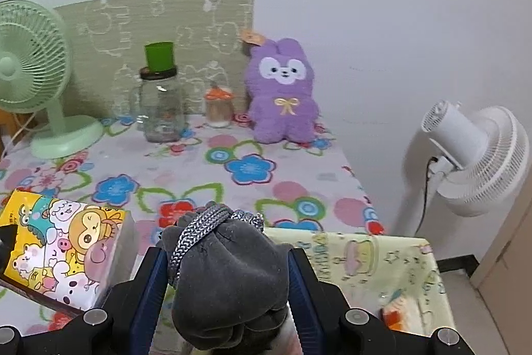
Is the grey drawstring pouch a place that the green desk fan near (20,62) reaches by moving closer to the camera or farther from the camera? Answer: Closer
Which horizontal direction does the small jar take toward the fabric bin near (397,261) in this image, right or left? Answer: Right
Where is the purple plush bunny relative to the white fan near (476,159) in the image, left or right? Answer: Left
In the wrist camera's frame, what's the left/right, up/down and forward/back translation from the grey drawstring pouch near (228,281) to the small jar near (219,106)? Give it in cm. Roughly is fine. Answer: 1 centimeter left, then 18 centimeters up, then 52 centimeters forward
If the robot picked up the green cup, would it need to carry it left or right to reach the purple plush bunny? Answer: Right
Moving the grey drawstring pouch so it sits at the white fan near (476,159): farther from the camera, or closer to the camera? Answer: Farther
Tell me which way the green desk fan near (20,62) should move sideways to be centred in the frame. Answer: Right
In camera depth, does carrying the purple plush bunny to the fabric bin near (397,261) take it farther from the lens or closer to the lens? Answer: Closer
